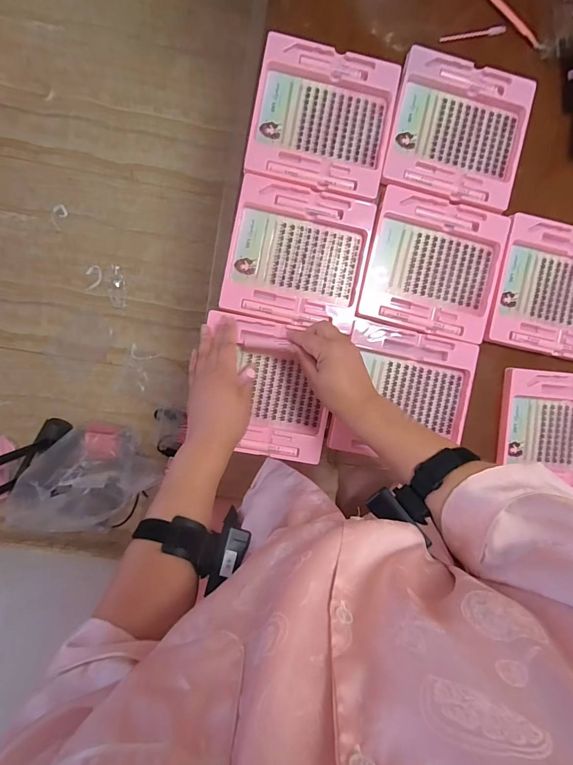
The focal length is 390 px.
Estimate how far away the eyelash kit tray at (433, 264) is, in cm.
56.6
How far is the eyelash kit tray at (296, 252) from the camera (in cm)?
55.1
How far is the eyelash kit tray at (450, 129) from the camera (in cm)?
56.2
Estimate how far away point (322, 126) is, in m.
0.542
